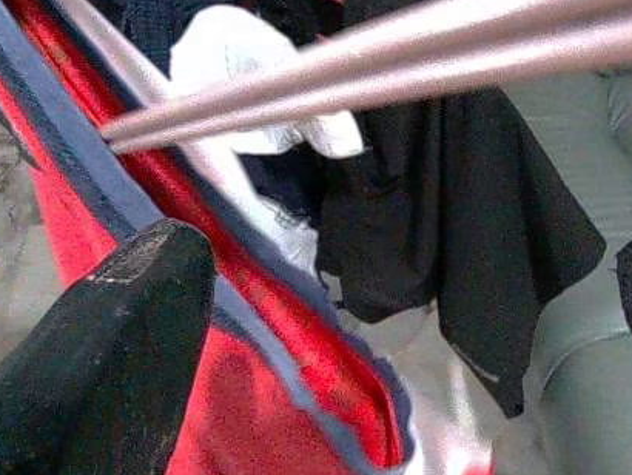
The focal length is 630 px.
Query: Which of point (x=304, y=20) and point (x=142, y=301) is the camera farther from?
Options: point (x=142, y=301) | point (x=304, y=20)
Result: point (x=304, y=20)
Query: What's the camera's distance to point (x=591, y=414)?
Options: 36 cm | 18 cm | 51 cm | 26 cm
Result: 51 cm
Query: Kindly provide the distance between point (x=584, y=410) and point (x=225, y=20).
Options: 187 cm | 44 cm | 90 cm
Result: 44 cm
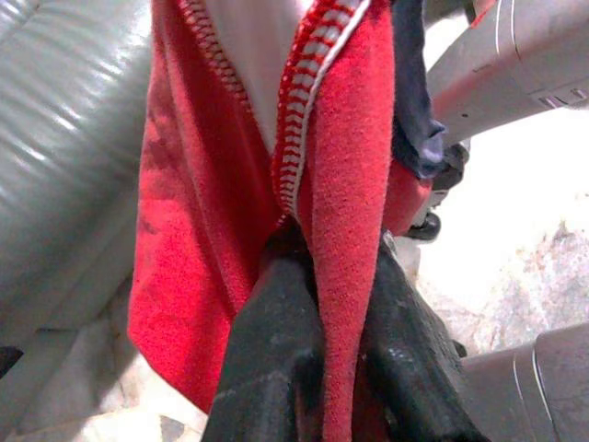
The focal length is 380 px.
Query: Which of the red garment at (x=341, y=185) and point (x=178, y=231) is the camera farther from?
Options: the red garment at (x=341, y=185) | point (x=178, y=231)
Result: point (x=178, y=231)
Query: What's the camera's distance to point (x=86, y=61)?
Options: 17 cm | 40 cm | 26 cm | 61 cm
Result: 40 cm
Query: Kindly provide the distance between point (x=68, y=239) and the red garment at (x=341, y=185).
Options: 82 cm | 14 cm | 25 cm | 45 cm
Result: 45 cm
